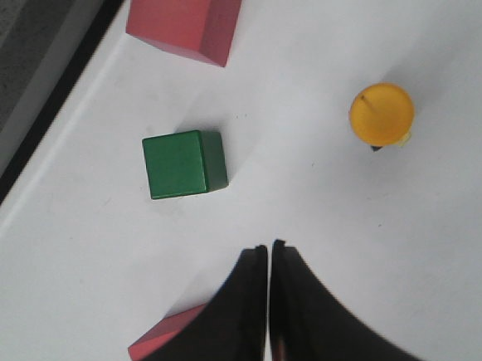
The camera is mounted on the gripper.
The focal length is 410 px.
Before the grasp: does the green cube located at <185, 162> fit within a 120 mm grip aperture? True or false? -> True.
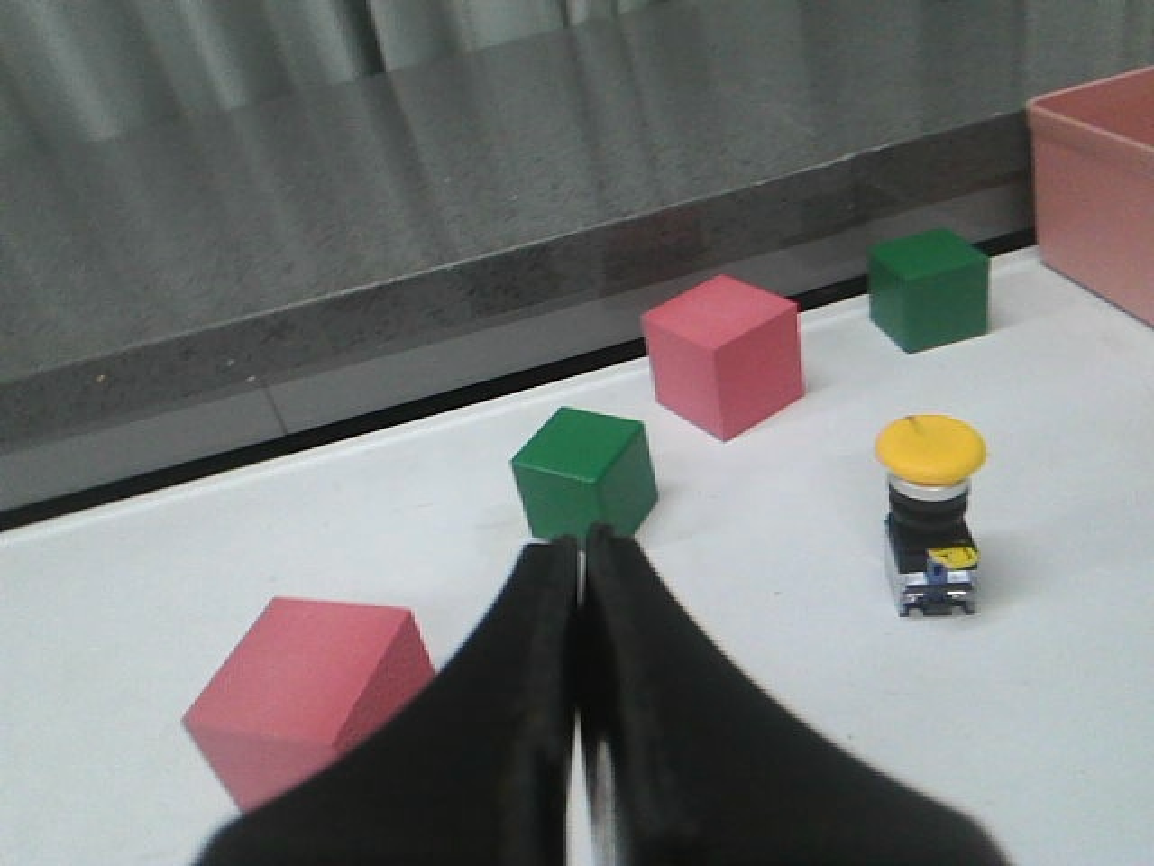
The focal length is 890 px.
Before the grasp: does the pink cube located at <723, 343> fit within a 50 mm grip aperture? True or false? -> False.
